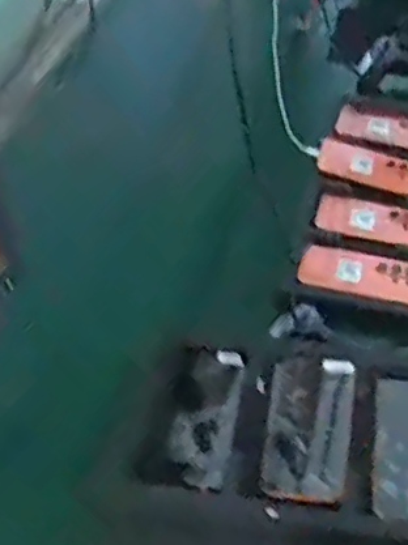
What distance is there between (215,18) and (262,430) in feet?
2.013

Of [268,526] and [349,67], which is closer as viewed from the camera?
[268,526]

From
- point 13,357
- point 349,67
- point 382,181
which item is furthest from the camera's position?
point 349,67

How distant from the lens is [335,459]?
28.45 inches

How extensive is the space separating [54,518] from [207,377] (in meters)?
0.222

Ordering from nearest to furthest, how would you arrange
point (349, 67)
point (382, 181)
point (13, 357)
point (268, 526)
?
point (268, 526) < point (13, 357) < point (382, 181) < point (349, 67)

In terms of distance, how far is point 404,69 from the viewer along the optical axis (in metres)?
1.475

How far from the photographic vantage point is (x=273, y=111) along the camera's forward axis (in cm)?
117.7

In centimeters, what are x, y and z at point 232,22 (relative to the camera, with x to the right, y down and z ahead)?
(4.4, -34.7, 108.9)

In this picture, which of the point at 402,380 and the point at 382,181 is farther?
the point at 382,181

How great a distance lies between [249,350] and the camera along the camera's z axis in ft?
2.770

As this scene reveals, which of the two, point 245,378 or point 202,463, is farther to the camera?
point 245,378

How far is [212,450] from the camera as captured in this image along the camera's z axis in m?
0.735

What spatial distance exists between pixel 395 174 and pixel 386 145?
7.5 cm

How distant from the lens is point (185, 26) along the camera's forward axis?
1100mm

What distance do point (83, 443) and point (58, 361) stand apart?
98 millimetres

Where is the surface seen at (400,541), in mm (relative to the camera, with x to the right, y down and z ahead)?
(191, 262, 669)

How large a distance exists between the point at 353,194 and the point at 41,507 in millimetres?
730

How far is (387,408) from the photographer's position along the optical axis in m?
0.769

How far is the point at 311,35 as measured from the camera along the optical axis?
1471 millimetres

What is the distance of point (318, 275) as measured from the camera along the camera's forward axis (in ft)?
3.605

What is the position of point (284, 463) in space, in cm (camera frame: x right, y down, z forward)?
(8.2, 19.5, 72.3)

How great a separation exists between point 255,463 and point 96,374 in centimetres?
19.7
